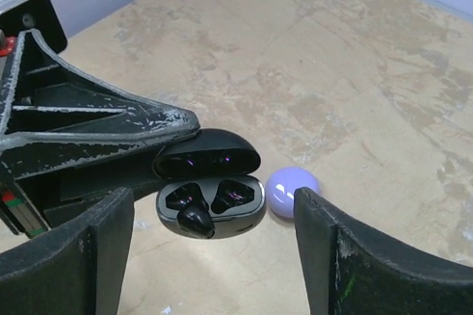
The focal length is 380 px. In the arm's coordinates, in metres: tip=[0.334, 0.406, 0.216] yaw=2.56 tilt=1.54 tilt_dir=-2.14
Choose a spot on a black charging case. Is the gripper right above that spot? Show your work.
Black charging case: pixel (212, 200)
Where the gripper would land: (218, 213)
Gap right in the image: about -0.002 m
Gap up in the image: about 0.006 m
Image right, in the arm's axes = (cos(yaw), sin(yaw)) = (cos(2.56), sin(2.56)) = (-0.836, 0.549)
Image up, in the arm's axes = (-sin(yaw), cos(yaw)) = (-0.549, -0.836)
Move = gap right * image right + gap up * image up = -0.002 * (-0.836, 0.549) + 0.006 * (-0.549, -0.836) = (-0.002, -0.006) m
New position = tip + move = (0.334, 0.406) + (-0.002, -0.006) = (0.332, 0.400) m
Distance to move = sqrt((-0.002)^2 + (-0.006)^2) = 0.006 m
Lined up (within 0.02 m)? 0.006 < 0.02, so yes
